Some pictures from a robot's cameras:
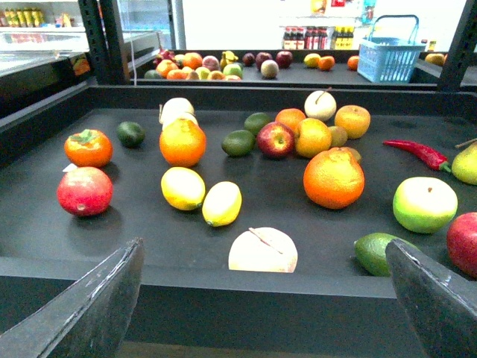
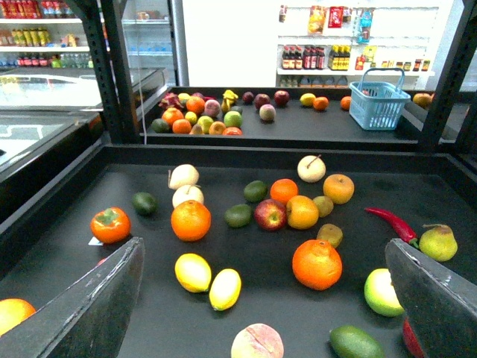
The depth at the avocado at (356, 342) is 18.7 inches.
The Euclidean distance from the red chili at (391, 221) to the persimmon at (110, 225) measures 28.4 inches.
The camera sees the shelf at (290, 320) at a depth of 22.1 inches.
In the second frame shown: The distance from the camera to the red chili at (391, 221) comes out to 31.3 inches.
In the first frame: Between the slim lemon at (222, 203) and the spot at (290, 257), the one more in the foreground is the spot at (290, 257).
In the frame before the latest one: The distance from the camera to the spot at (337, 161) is 18.9 inches.
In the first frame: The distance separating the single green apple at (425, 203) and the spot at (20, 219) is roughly 24.9 inches.
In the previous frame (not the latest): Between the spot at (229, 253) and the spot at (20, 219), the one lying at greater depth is the spot at (20, 219).
